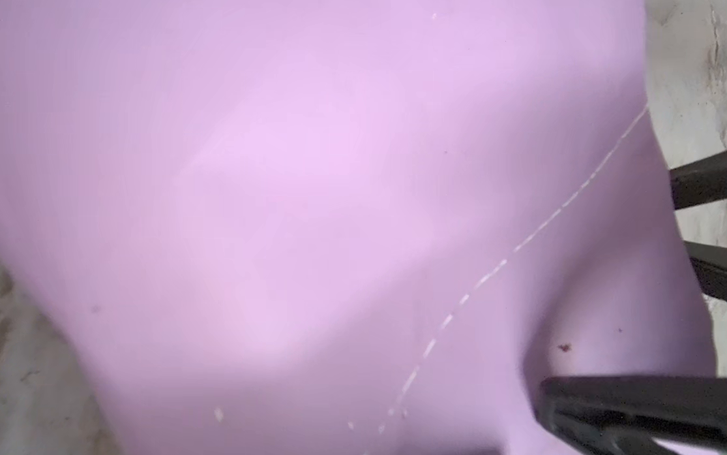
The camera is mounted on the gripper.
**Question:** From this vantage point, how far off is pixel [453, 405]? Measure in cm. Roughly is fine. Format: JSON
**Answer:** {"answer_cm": 9}

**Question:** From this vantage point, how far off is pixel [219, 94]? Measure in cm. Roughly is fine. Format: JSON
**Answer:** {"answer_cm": 7}

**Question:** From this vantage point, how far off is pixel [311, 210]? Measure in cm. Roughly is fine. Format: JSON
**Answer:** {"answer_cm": 7}

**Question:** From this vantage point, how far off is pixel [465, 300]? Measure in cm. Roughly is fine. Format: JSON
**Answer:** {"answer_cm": 8}

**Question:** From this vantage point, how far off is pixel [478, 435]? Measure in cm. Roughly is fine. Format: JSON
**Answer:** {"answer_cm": 9}

